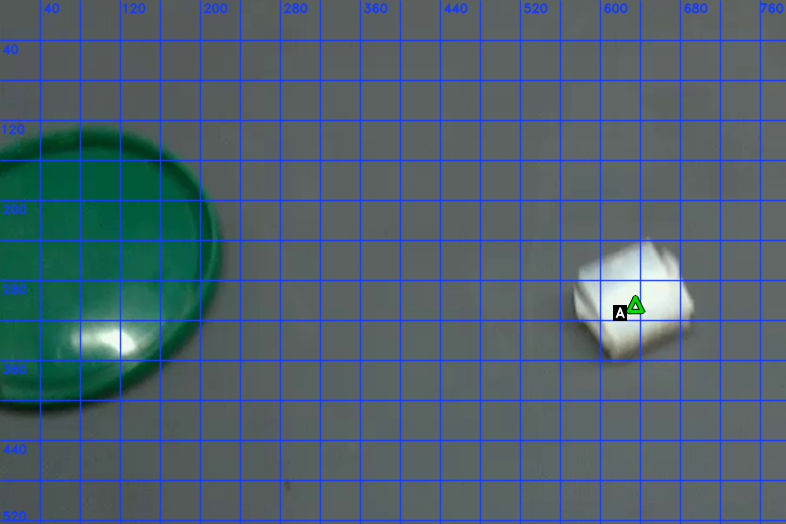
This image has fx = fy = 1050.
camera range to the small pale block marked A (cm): 29.0
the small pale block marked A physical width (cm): 3.1
